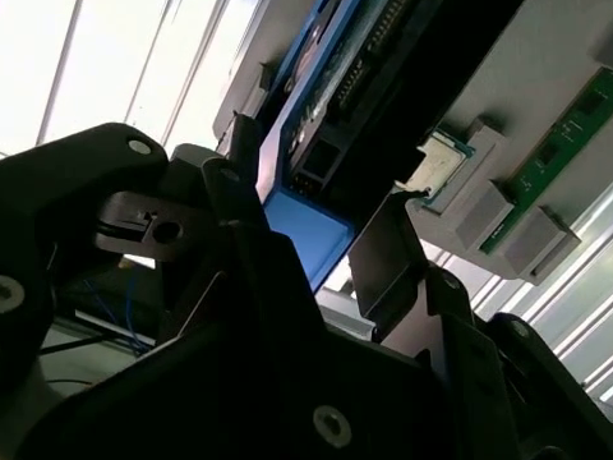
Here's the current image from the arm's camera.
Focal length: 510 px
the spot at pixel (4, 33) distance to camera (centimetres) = 23.5
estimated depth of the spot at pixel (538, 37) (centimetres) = 23.8
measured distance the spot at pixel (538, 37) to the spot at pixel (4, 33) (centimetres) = 25.6
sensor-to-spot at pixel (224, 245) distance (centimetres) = 9.2
